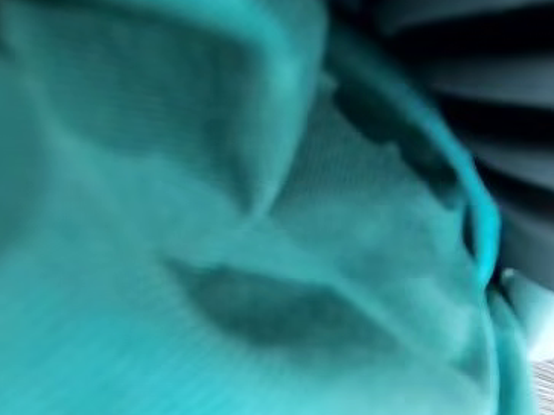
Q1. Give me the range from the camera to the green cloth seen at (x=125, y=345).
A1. 57 millimeters

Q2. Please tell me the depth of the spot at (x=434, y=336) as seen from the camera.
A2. 72 millimeters

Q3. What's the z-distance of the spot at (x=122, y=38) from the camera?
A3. 66 millimeters

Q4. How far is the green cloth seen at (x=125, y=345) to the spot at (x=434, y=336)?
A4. 47 millimeters

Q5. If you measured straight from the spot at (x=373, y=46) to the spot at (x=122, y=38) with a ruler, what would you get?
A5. 42 millimeters

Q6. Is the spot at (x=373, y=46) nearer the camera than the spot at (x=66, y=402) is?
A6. no

